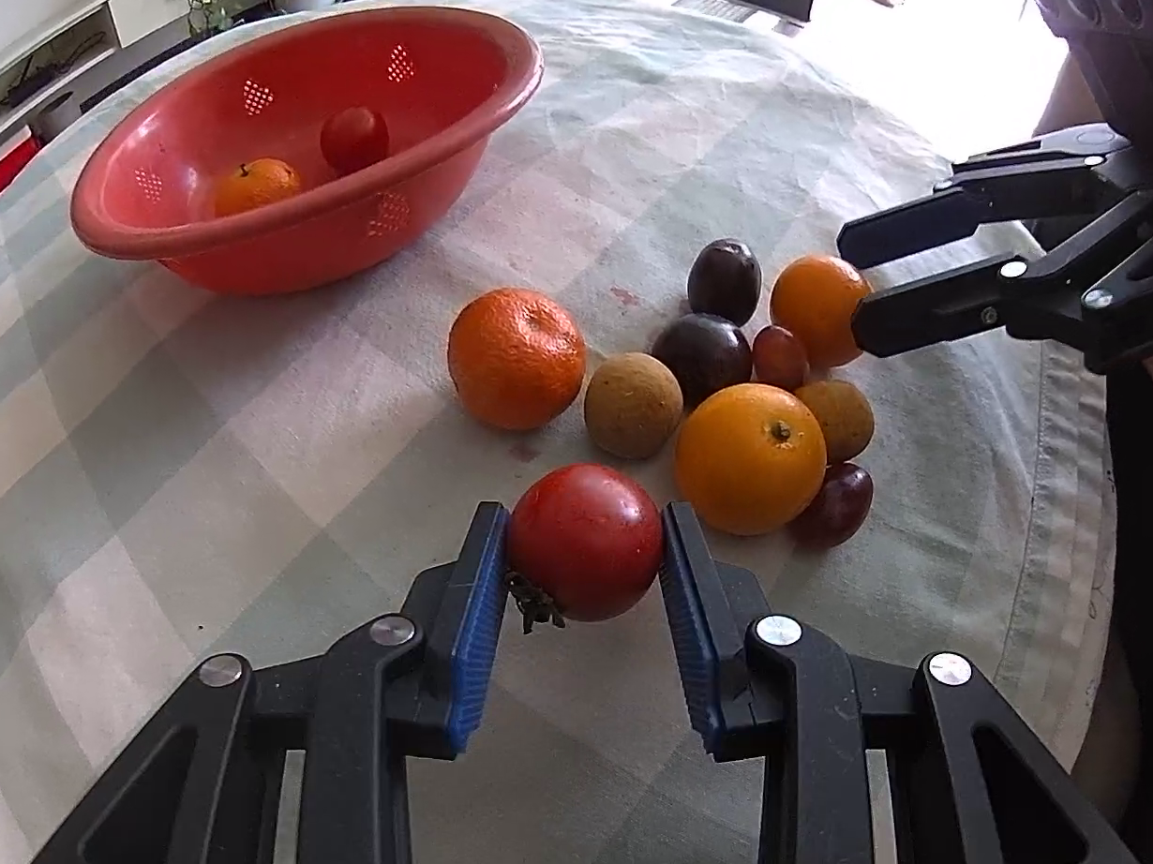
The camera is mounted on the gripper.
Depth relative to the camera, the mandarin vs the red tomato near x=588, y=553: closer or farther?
farther
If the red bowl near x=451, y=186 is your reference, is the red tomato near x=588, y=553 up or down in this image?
down
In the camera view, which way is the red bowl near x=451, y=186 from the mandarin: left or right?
right
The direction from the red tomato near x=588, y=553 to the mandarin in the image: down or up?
up
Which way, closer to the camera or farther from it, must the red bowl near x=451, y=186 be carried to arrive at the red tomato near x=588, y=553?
closer
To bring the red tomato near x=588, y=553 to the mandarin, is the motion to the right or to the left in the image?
left
